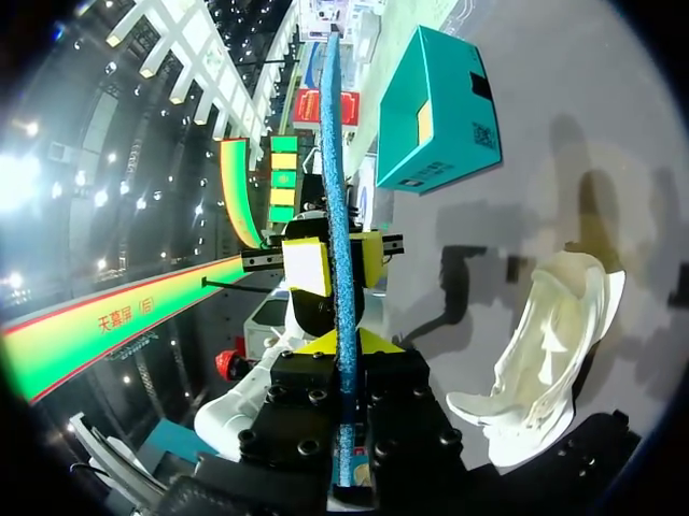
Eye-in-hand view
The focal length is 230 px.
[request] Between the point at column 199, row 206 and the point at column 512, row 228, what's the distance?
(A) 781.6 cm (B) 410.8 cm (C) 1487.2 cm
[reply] A
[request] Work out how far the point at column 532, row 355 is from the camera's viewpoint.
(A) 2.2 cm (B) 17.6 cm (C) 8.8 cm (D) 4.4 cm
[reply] B
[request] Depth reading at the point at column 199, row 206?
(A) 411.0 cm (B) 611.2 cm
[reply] B
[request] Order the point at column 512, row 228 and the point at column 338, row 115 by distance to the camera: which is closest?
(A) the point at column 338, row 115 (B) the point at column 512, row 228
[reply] A
